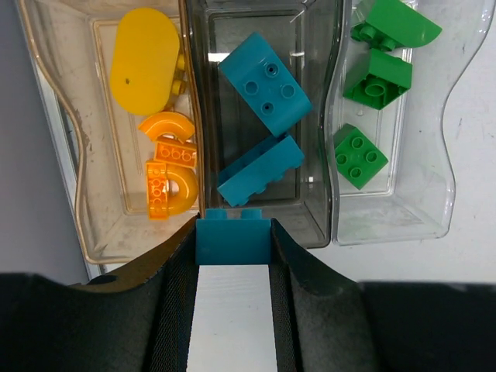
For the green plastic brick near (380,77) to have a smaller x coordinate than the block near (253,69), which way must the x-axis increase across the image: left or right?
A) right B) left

B

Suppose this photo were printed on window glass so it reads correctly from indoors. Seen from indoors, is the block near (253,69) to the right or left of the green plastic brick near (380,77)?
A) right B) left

B

